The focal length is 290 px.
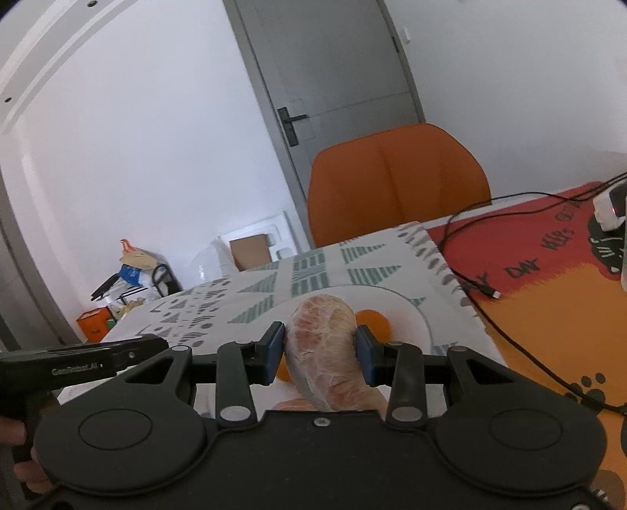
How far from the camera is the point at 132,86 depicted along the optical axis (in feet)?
4.430

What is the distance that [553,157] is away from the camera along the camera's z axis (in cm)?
59.0

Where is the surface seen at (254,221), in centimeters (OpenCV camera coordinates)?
(-41.3, -22.5, 175.2)

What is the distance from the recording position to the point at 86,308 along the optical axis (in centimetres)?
202.4

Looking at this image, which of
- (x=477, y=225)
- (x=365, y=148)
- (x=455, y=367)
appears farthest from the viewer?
(x=365, y=148)

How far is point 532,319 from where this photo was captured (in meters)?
0.230

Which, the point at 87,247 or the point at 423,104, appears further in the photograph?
the point at 87,247

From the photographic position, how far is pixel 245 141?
5.093 feet

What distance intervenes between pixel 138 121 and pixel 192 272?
3.521ft

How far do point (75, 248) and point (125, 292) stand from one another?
74.8 centimetres

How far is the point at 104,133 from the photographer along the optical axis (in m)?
1.459

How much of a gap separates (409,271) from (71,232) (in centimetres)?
256.7

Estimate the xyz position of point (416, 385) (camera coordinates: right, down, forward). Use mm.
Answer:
(24, 33, 68)

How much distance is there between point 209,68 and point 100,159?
1007mm

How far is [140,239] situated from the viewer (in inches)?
70.31

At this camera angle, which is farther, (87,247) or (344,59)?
(87,247)

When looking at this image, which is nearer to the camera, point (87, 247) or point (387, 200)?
point (387, 200)

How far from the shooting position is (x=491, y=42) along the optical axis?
24.15 inches

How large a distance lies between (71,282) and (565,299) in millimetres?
3053

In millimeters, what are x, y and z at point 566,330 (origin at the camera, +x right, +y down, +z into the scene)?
(231, 68, 198)

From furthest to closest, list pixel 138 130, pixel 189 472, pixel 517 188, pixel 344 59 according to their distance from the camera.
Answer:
pixel 138 130 > pixel 344 59 > pixel 517 188 > pixel 189 472

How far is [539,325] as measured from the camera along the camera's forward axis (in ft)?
0.721

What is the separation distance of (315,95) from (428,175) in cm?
105.8
